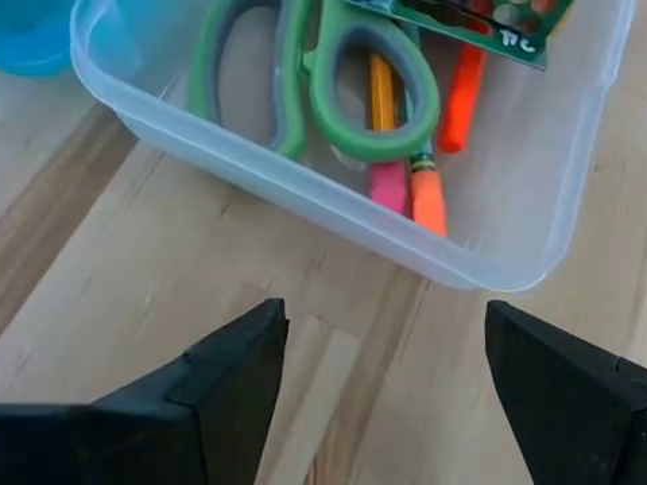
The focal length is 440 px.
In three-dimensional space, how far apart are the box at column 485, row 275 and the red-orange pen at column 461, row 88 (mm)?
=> 74 mm
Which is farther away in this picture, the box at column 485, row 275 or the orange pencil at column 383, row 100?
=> the orange pencil
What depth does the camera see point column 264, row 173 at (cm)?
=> 10 cm
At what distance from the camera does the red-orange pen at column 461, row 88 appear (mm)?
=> 148 mm
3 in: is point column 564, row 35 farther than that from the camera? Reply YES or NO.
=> YES
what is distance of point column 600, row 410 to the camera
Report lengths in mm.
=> 62 mm
